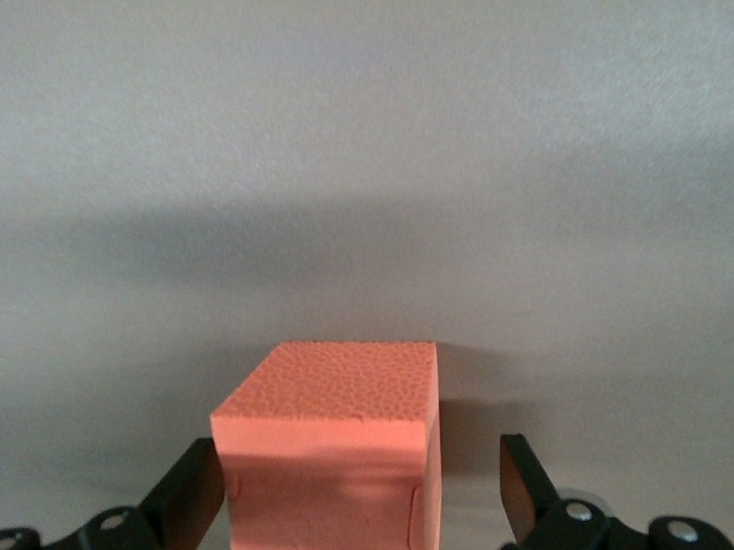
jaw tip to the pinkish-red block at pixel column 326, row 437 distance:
0.043 metres.
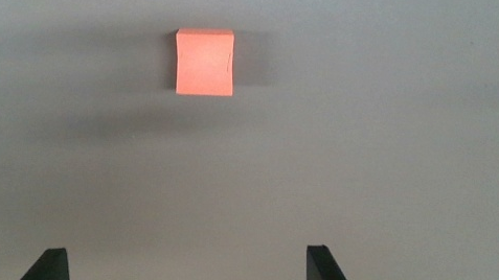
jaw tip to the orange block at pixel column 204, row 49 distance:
0.276 metres.
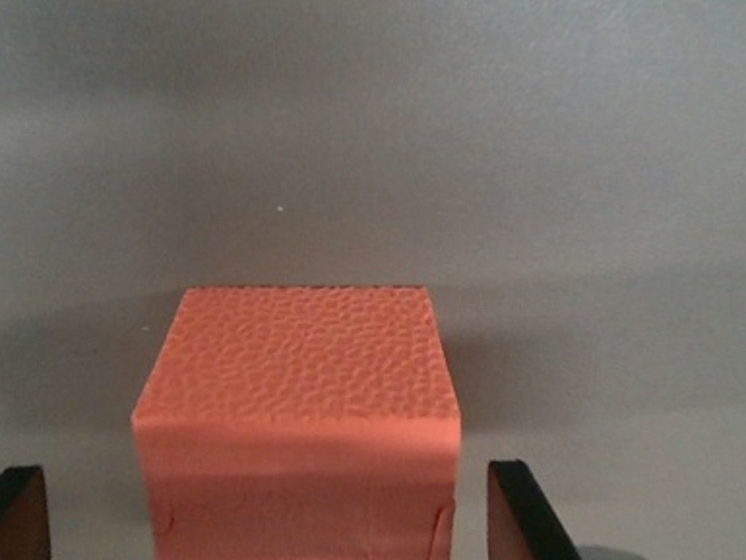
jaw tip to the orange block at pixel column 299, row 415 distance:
0.042 metres.
